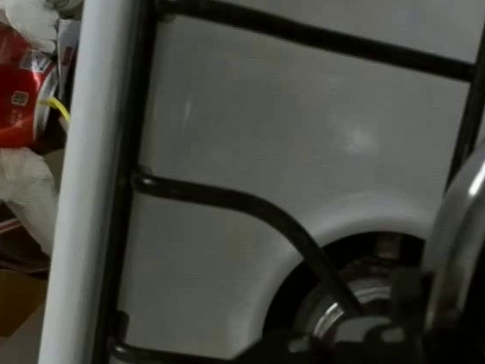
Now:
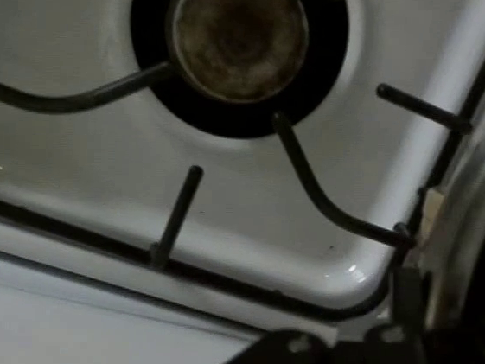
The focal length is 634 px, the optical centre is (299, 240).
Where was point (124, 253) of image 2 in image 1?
out of view
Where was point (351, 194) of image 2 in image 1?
out of view
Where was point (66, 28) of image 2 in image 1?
out of view
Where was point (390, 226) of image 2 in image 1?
out of view
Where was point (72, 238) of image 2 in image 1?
out of view
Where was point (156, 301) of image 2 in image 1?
out of view
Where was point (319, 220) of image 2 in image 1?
out of view
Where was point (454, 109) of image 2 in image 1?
out of view
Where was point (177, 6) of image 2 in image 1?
hidden
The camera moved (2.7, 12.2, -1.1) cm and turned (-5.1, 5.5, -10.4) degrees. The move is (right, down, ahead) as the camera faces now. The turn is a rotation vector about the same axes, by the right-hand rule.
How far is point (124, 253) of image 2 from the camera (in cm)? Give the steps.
Match in image 1: out of view, so can't triangulate
Estimated depth ≈ 29.4 cm
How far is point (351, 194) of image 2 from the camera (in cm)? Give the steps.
Match in image 1: out of view, so can't triangulate
Estimated depth ≈ 32.7 cm
